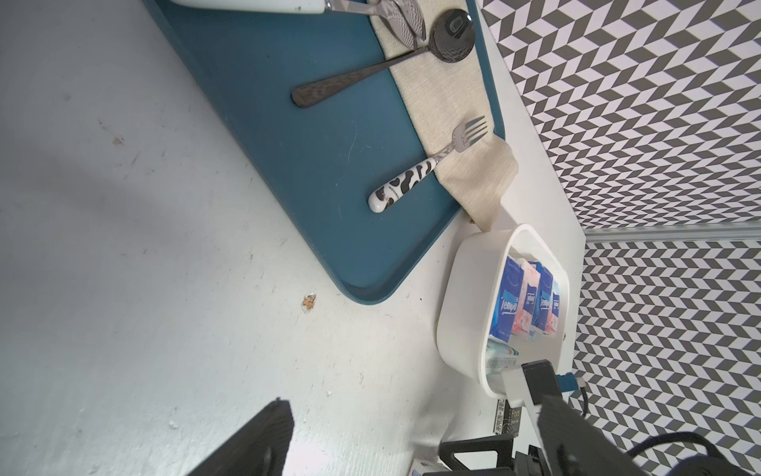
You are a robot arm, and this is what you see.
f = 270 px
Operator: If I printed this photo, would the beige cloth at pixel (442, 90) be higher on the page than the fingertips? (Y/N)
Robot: Y.
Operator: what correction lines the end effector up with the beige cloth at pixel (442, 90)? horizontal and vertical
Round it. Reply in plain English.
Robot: To aim the arm at the beige cloth, jog it 5 centimeters right and 10 centimeters up.
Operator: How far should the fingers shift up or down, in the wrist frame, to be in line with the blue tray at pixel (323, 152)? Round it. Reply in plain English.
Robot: In end-effector coordinates, the vertical delta from the gripper's pointing axis to the blue tray is 6 centimeters up.
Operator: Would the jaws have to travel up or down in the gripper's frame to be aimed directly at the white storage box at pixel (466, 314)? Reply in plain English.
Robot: In the end effector's frame, pointing straight at the white storage box at pixel (466, 314) requires the gripper to move down.
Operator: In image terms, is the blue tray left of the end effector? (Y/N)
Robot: Y.
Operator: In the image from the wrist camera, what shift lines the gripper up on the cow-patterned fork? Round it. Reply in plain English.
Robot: In the wrist camera view, aligning the jaws with the cow-patterned fork takes a move of 8 centimeters right and 6 centimeters up.
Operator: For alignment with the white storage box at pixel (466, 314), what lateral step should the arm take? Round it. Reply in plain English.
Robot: The lateral offset of the white storage box from the gripper fingertips is 7 centimeters right.
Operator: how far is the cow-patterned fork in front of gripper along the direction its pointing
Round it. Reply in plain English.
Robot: Along the gripper's pointing direction, the cow-patterned fork lies ahead of the fingertips by 26 centimeters.
